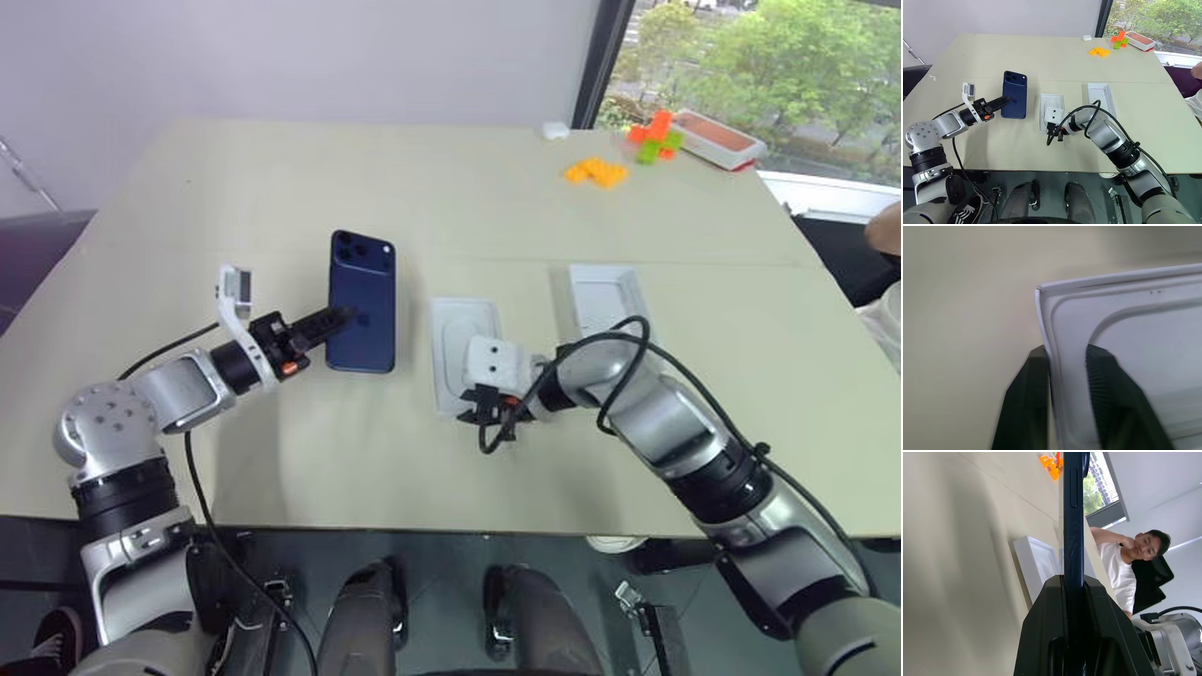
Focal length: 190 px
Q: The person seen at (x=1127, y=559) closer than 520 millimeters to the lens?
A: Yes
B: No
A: B
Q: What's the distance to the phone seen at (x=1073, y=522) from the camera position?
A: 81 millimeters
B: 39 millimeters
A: A
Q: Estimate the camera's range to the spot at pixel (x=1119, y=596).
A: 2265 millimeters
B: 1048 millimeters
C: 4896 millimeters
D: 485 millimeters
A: B
